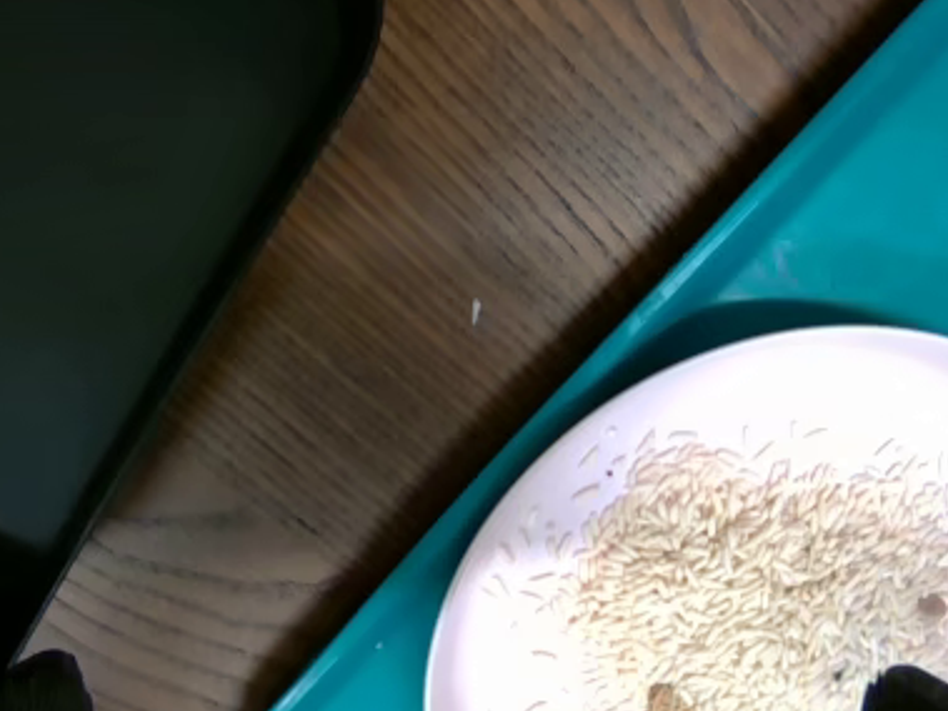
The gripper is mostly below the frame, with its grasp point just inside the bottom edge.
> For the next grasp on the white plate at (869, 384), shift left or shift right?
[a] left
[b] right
b
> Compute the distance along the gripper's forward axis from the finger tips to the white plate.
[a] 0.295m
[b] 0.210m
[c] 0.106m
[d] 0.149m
c
